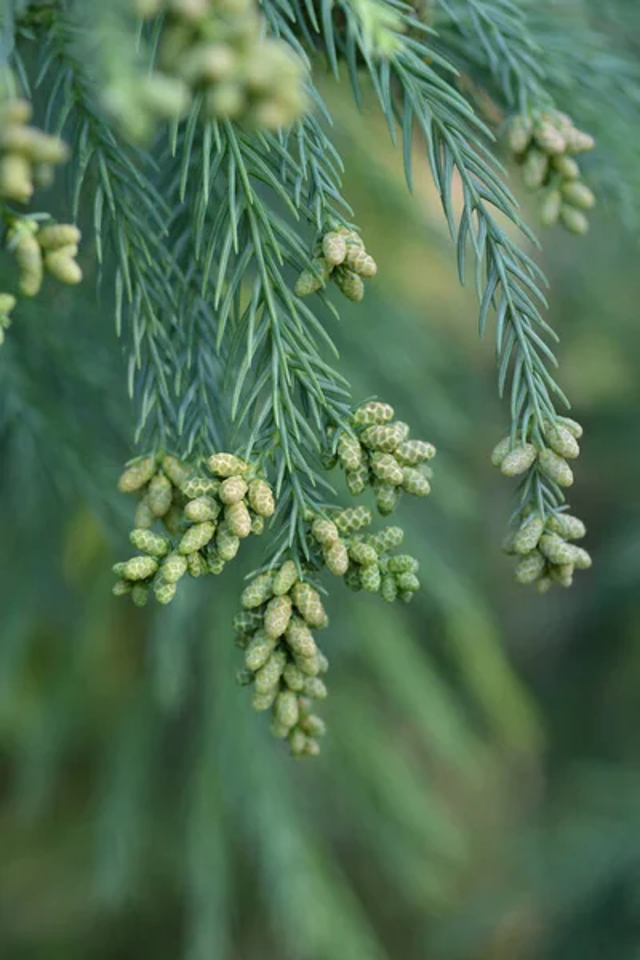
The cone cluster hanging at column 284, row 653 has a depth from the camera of 0.20 metres.
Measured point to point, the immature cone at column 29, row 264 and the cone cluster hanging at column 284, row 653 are 0.06 metres apart.
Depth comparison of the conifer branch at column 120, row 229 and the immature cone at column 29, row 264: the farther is the conifer branch.
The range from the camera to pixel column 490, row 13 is 0.22 metres.
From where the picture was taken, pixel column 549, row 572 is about 0.20 metres away.
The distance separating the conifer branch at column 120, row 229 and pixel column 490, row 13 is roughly 0.07 metres.
